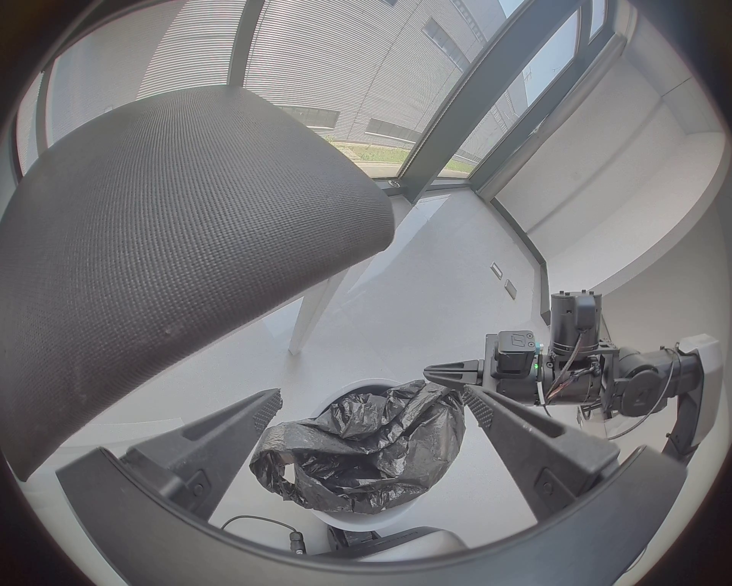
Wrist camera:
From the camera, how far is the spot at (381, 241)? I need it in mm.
127

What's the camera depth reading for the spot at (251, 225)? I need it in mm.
77

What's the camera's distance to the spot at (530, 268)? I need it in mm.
1696

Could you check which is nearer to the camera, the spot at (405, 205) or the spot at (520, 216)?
spot at (405, 205)

